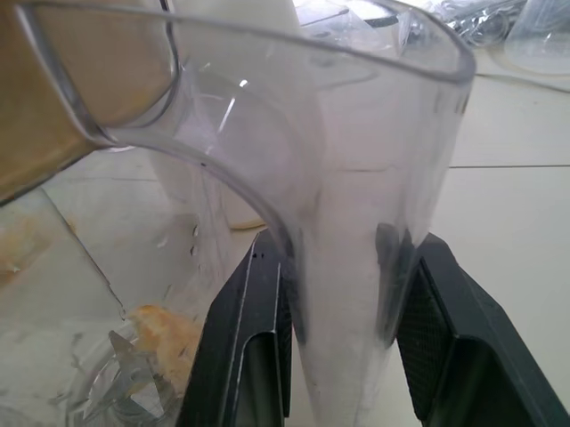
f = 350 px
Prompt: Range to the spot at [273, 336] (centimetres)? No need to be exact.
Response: 6 cm.

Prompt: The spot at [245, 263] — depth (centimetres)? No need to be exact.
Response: 7 cm.

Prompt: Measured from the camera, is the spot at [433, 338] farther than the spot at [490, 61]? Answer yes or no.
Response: No.

